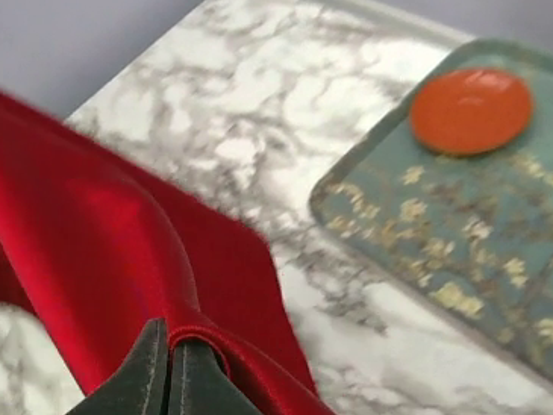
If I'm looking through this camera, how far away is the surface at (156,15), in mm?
Around 915 mm.
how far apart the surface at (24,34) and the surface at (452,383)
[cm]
I get 67.0 cm.
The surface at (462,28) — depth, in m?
I'd say 0.748 m.
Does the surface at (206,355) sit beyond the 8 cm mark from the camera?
yes
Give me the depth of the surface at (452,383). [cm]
It's roughly 51.0 cm from the lens.
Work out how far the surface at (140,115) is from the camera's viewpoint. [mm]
799 mm or so.
